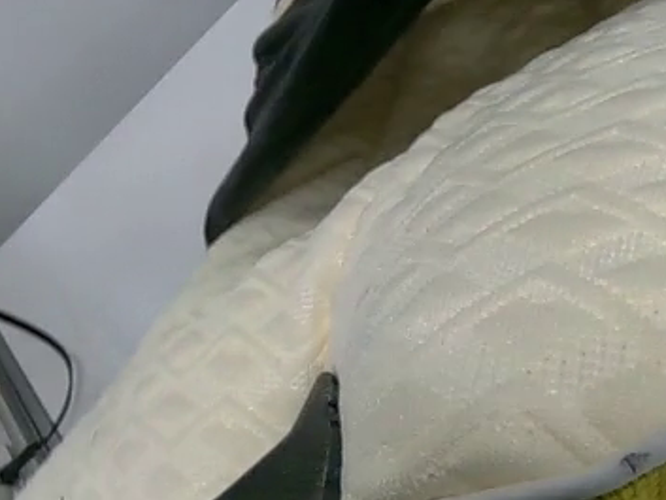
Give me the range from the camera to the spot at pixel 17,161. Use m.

approximately 0.777 m

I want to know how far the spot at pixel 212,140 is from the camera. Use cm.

approximately 62.1 cm

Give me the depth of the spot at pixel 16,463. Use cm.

approximately 48.9 cm

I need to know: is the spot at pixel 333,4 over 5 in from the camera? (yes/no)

yes

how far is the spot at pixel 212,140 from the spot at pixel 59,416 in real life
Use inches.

approximately 9.7 in

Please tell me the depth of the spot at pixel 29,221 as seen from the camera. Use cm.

approximately 69.9 cm

